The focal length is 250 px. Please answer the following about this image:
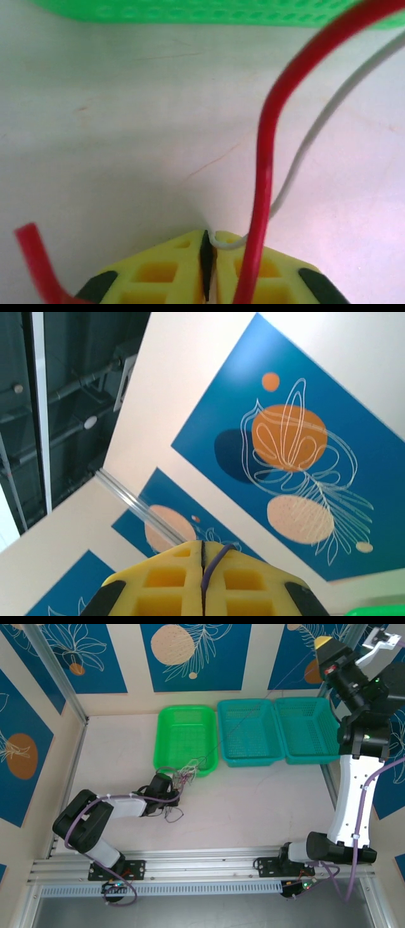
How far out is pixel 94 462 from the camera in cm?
459.5

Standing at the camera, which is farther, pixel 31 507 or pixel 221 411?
pixel 31 507

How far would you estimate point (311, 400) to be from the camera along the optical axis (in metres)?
0.456

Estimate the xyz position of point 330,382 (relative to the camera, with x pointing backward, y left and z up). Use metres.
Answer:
(-0.423, -0.222, 0.141)

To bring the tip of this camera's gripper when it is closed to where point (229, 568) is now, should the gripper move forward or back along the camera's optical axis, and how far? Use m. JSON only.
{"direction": "back", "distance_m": 0.022}

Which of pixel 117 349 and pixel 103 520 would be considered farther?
pixel 117 349

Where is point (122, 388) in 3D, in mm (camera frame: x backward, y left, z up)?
(-3246, 1040, 982)

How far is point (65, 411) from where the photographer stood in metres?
3.171

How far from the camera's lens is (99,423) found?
4045 mm

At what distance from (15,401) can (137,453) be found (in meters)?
2.491

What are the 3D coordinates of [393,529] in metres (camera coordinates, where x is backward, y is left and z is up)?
(-0.526, -0.412, -0.140)

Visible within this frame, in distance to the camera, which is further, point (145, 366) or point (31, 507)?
point (31, 507)

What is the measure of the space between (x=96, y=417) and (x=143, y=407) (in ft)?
10.732

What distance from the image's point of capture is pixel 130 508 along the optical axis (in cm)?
100.1

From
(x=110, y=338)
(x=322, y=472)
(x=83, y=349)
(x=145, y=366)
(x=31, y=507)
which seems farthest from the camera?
(x=31, y=507)

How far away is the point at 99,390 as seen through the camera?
3.396m

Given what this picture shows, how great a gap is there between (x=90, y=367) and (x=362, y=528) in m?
3.152

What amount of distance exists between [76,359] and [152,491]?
7.929ft

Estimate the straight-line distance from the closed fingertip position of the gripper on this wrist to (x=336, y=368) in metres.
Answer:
0.429

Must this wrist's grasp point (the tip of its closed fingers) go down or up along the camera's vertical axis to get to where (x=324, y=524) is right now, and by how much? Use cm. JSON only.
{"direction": "down", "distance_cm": 11.6}

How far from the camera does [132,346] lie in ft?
10.069

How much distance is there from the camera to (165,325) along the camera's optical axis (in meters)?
0.511

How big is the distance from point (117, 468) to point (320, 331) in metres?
0.786

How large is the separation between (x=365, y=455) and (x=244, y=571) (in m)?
0.497

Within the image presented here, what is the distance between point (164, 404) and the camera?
0.639m

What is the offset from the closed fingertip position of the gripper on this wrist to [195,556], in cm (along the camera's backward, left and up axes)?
(1.6, 0.3, 0.5)

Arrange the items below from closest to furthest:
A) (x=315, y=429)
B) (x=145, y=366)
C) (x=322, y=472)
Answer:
(x=315, y=429) → (x=322, y=472) → (x=145, y=366)
